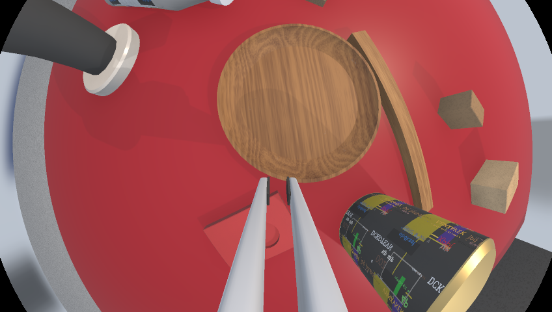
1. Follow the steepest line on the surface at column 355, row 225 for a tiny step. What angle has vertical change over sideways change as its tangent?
90°
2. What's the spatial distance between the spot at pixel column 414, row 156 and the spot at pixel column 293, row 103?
5 in
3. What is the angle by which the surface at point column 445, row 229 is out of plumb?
0°
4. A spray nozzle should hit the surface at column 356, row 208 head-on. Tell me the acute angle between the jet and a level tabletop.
0°
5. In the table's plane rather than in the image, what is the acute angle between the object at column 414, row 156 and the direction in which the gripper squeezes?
64°
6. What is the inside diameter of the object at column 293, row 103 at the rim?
5 in
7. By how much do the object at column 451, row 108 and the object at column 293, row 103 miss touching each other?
4 in
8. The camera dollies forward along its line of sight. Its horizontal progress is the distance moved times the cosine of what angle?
87°
